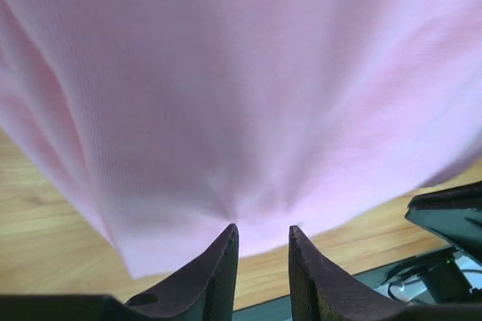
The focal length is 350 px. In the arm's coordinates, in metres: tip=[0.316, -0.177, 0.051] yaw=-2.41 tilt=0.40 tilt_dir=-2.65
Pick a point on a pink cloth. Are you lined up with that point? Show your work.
Pink cloth: pixel (186, 102)
Spot straight below the gripper: (252, 209)
Offset right in the image ≈ -0.017 m
Offset up in the image ≈ 0.064 m
Image right, in the arm's axes = (cos(yaw), sin(yaw)) = (cos(-2.41), sin(-2.41)) = (-0.744, -0.668)
Image up, in the arm's axes = (-sin(yaw), cos(yaw)) = (0.668, -0.744)
Move = offset right * image right + offset up * image up = -0.017 * (-0.744, -0.668) + 0.064 * (0.668, -0.744) = (0.055, -0.036) m
Target = tip + move = (0.316, -0.177) + (0.055, -0.036) = (0.371, -0.213) m
Distance to move = sqrt(0.055^2 + (-0.036)^2) = 0.066 m
Lined up (within 0.02 m)? 0.066 >= 0.02, so no
